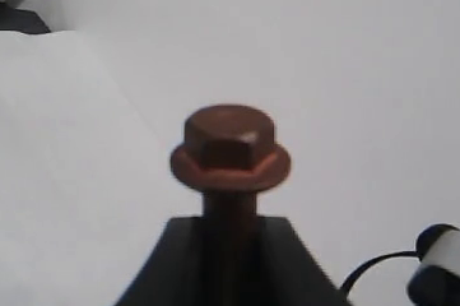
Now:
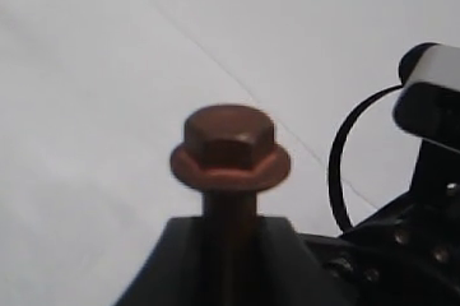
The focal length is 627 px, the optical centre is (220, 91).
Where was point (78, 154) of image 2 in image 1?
[39, 249]
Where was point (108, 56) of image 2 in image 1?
[84, 151]
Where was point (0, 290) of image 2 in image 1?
out of view
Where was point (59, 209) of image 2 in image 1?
[12, 304]
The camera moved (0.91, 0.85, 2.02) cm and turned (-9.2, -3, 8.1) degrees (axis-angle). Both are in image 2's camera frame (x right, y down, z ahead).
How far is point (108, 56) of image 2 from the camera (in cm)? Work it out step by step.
In image 1: (84, 151)
Lens distortion: small
Without the rotation = (84, 151) rotated by (9.2, 3, -8.1) degrees = (121, 66)
Shift in x = 121 - 108 = 13 px
Pixels from centre = 121 - 220 = -99 px
Depth = (focal length * move right - pixels from centre * move ahead) / shift = (627 * 0.91 - (-99) * 2.02) / 13 = (570.57 - (-199.98)) / 13 = 770.55 / 13 = 59.3 cm
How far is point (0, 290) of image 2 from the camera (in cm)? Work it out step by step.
In image 1: out of view, so can't triangulate
Estimated depth ≈ 33.0 cm
